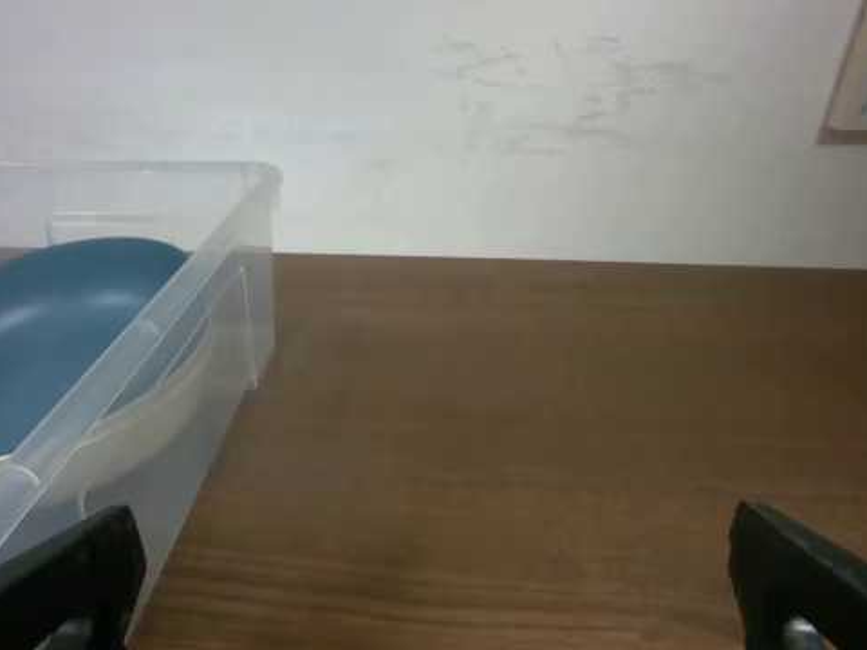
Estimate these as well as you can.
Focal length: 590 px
<question>Must the end effector translate rightward to align with the container at (100,457)? (yes/no)</question>
<answer>no</answer>
<question>Tell me the along-axis distance from the gripper's tips to the container at (100,457). (in cm) Leave out the unit.</question>
<answer>9.5</answer>
